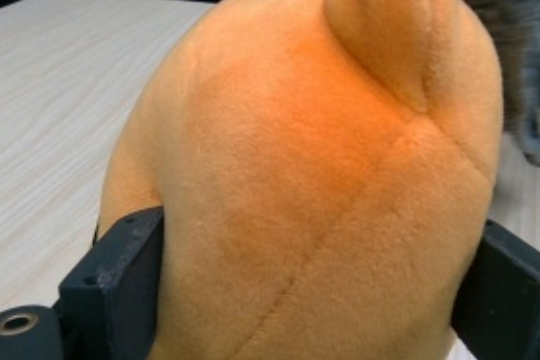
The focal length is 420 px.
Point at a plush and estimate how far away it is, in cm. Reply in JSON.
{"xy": [307, 145], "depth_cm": 6.7}
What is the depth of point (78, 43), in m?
0.388
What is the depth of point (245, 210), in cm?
7.0
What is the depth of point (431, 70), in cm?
6.4
